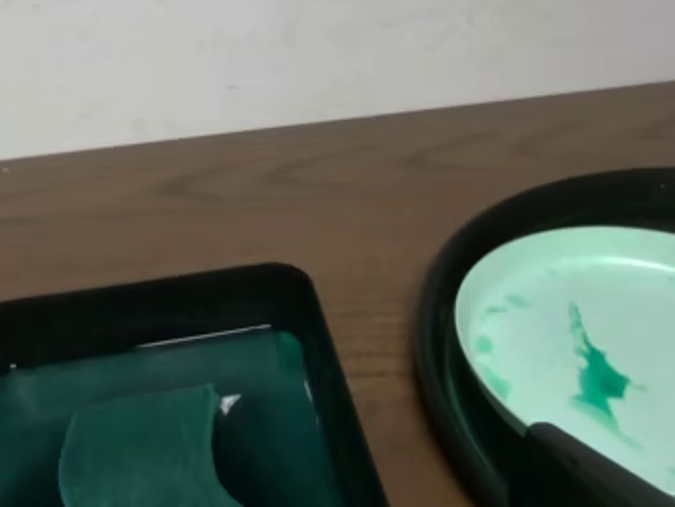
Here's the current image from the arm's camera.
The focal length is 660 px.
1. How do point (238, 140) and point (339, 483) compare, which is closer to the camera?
Point (339, 483), I think.
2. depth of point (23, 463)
It's 0.292 meters away.
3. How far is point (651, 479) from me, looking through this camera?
Estimated at 0.284 meters.
